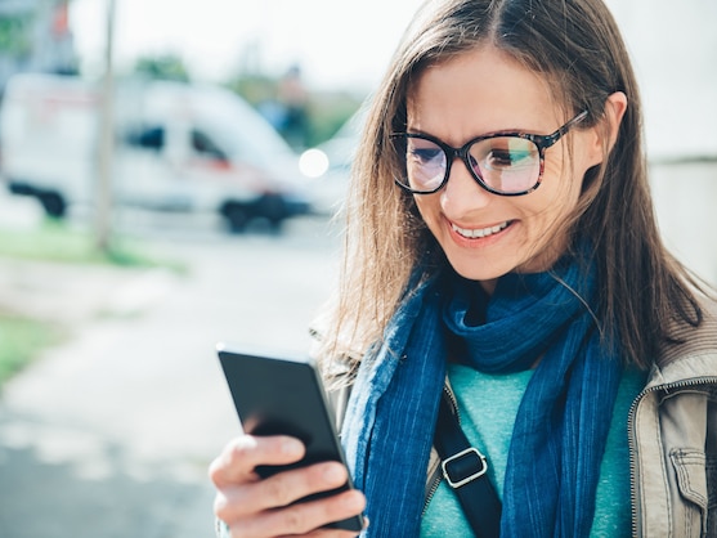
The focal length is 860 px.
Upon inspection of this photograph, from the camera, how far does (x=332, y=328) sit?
1957 mm

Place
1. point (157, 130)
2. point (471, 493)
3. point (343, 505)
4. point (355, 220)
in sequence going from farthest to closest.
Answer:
1. point (157, 130)
2. point (355, 220)
3. point (471, 493)
4. point (343, 505)

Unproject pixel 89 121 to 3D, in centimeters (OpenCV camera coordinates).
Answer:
(-482, -264, 1538)

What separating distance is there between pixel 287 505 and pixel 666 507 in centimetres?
66

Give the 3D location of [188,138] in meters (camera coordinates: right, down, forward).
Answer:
(-3.01, -2.32, 15.25)

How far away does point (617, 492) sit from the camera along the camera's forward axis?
1581 mm

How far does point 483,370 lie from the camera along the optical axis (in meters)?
1.78

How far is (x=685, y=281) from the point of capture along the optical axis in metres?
1.90

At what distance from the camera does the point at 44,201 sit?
51.2ft

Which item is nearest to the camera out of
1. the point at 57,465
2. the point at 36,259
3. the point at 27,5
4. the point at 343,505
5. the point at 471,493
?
the point at 343,505

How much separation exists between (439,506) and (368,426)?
0.68 ft

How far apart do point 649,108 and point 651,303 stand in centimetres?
219

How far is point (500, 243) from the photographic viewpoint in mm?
1701

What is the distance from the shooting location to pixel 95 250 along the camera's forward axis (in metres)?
12.0

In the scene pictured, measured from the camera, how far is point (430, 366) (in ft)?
5.84

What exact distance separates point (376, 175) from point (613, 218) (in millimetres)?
512

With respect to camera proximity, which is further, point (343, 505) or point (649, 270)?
point (649, 270)

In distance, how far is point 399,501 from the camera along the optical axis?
1.64 metres

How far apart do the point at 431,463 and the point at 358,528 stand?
1.20ft

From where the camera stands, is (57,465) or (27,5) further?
(27,5)

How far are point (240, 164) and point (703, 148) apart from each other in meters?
12.8

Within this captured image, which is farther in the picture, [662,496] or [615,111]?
[615,111]

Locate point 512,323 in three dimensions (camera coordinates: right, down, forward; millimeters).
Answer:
(307, 109, 1725)
